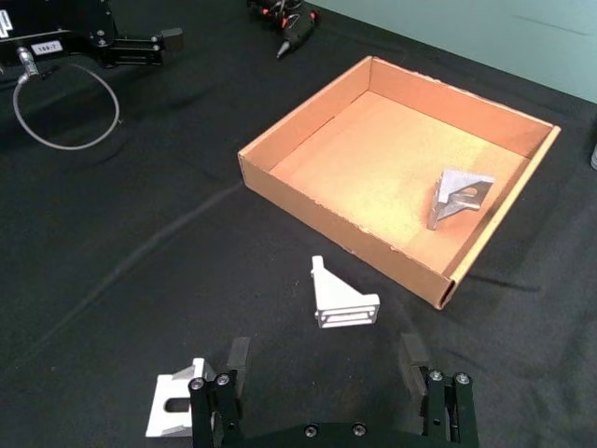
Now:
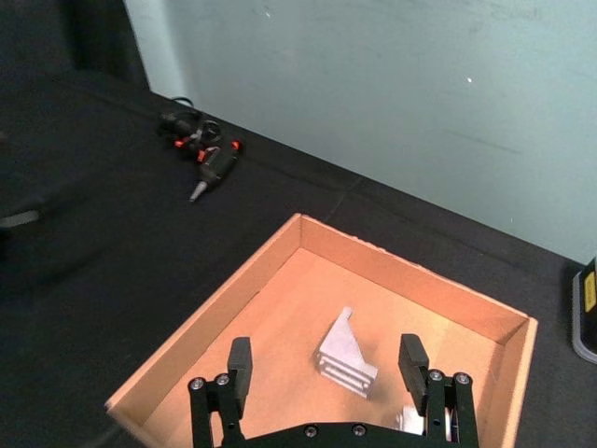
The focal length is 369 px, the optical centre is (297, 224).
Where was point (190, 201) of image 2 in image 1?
[277, 57]
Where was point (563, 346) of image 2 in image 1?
[583, 164]
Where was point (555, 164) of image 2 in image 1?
out of view
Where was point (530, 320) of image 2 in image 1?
[554, 128]
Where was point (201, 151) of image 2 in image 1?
[284, 19]
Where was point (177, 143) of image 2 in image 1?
[264, 11]
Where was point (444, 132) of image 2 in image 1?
[511, 16]
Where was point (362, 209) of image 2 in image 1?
[422, 67]
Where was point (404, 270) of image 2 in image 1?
[454, 98]
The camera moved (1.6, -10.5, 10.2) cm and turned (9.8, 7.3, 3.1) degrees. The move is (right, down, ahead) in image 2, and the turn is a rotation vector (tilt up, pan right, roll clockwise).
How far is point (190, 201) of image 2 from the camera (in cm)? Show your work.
In image 1: (277, 57)
Lens distortion: small
With the camera's turn undone = (277, 57) rotated by (-9.8, -7.3, -3.1) degrees = (225, 129)
Parallax in y = 129 - 201 = -72 px
Pixels from centre = 129 - 224 = -95 px
Depth = (focal length * move down - pixels from centre * move ahead) / parallax = (369 * (-10.5) - (-95) * 10.2) / (-72) = (-3874.5 - (-969)) / (-72) = -2905.5 / (-72) = 40.4 cm
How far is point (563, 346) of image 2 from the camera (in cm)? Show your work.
In image 1: (583, 164)
Lens distortion: small
With the camera's turn undone = (583, 164) rotated by (-9.8, -7.3, -3.1) degrees = (509, 217)
Parallax in y = 217 - 346 = -129 px
Pixels from centre = 217 - 224 = -7 px
Depth = (focal length * move down - pixels from centre * move ahead) / parallax = (369 * (-10.5) - (-7) * 10.2) / (-129) = (-3874.5 - (-71.4)) / (-129) = -3803.1 / (-129) = 29.5 cm
